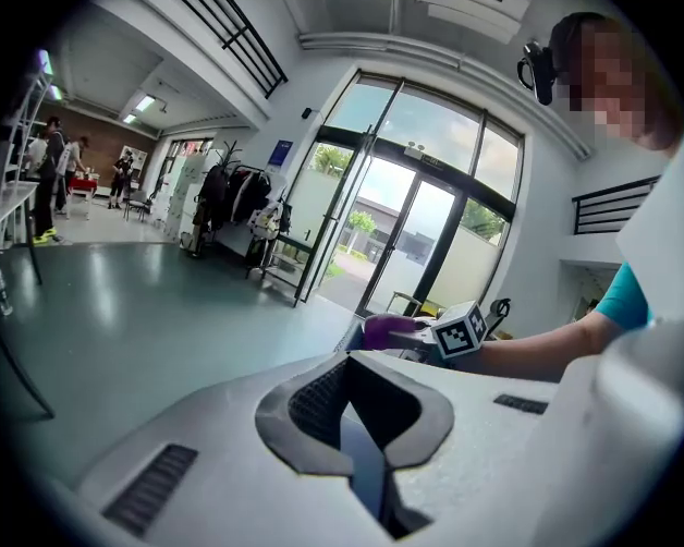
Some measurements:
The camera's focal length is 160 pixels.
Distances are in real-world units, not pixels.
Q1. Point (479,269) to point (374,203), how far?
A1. 6.5 feet.

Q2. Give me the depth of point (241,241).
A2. 8.0 feet.

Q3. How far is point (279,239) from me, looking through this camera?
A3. 7.3 feet.

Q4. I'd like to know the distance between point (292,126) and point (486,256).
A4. 12.4 feet.

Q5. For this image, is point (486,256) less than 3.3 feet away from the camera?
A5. No.

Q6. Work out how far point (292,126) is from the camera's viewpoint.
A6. 7.0 feet.

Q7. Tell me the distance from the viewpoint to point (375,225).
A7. 8.0 feet.

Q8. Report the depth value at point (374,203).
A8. 7.9 feet.

